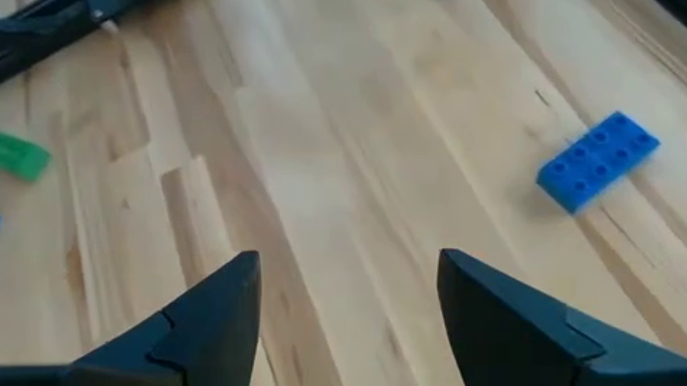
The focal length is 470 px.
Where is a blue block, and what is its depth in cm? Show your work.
Pixel: (616, 145)
Edge pixels: (551, 196), (639, 128)
Size in the image = sqrt((639 - 551)^2 + (196 - 128)^2) = 111 px
Actual size ≈ 6.7 cm
Distance from the camera = focal length * actual size / size in the image = 470 * 6.7 / 111 = 28.4 cm
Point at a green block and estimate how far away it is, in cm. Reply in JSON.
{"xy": [7, 151], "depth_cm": 45.0}
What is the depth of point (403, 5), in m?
0.41
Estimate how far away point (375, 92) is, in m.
0.38
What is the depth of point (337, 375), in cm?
30.4
